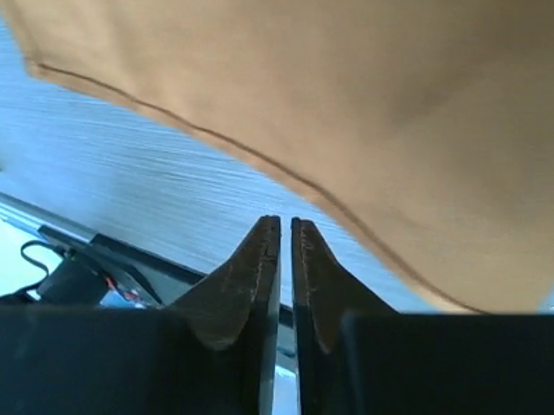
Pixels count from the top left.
Along the viewing direction, how far away is the surface at <321, 282>, in centimeters? Round it. -> About 9 cm
Could you estimate how far the surface at <518, 82> is from the camera, in centimeters? Round it. -> About 12 cm
What's nearer the camera in this picture, the surface at <464, 254> or the surface at <79, 231>? -> The surface at <464, 254>
depth from camera for the surface at <261, 269>
I need it in centimeters. Round it. -> About 10 cm
depth of the surface at <431, 308>
I need it in centimeters. Round it. -> About 25 cm
Camera-to-surface at <389, 210> range, in centimeters? Round it. -> About 20 cm
